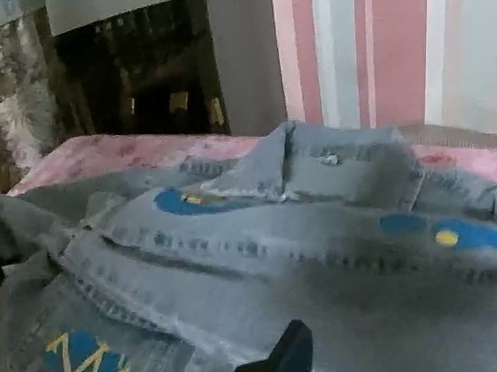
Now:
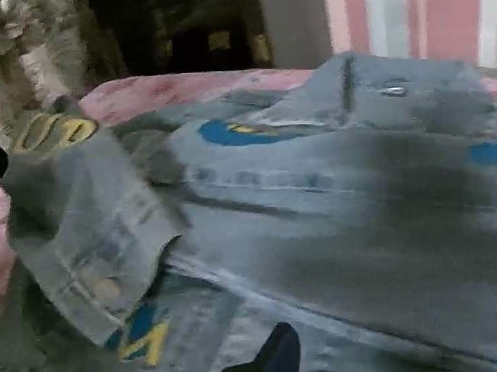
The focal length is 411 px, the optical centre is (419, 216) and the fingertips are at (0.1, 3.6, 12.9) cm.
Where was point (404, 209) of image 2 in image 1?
[330, 273]
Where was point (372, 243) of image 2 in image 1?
[304, 301]
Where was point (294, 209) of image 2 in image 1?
[237, 272]
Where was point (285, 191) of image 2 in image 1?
[230, 256]
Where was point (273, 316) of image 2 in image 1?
[219, 363]
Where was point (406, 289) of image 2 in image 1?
[331, 342]
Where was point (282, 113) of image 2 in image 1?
[229, 183]
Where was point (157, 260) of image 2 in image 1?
[120, 312]
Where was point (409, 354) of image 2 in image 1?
out of view
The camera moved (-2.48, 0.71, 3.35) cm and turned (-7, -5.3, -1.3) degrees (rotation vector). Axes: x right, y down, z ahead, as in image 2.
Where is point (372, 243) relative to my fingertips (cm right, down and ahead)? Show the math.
Match in image 1: (304, 301)
Lens distortion: too large to triangulate
Depth ≈ 20.6 cm
Right of the camera = (x - centre x) * depth / focal length = (372 - 419) * 20.6 / 411 = -2.4 cm
Down from the camera = (y - centre y) * depth / focal length = (243 - 216) * 20.6 / 411 = 1.4 cm
From the fingertips = (right, down, depth) - fingertips = (-2.4, 1.4, 20.6) - (0.1, 3.6, 12.9) = (-2.5, -2.2, 7.7) cm
Between the fingers? no
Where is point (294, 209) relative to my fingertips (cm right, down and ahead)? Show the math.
Match in image 1: (237, 272)
Lens distortion: too large to triangulate
Depth ≈ 22.1 cm
Right of the camera ≈ -7.0 cm
Down from the camera ≈ -0.4 cm
From the fingertips = (right, down, depth) - fingertips = (-7.0, -0.4, 22.1) - (0.1, 3.6, 12.9) = (-7.1, -4.0, 9.2) cm
Between the fingers? no
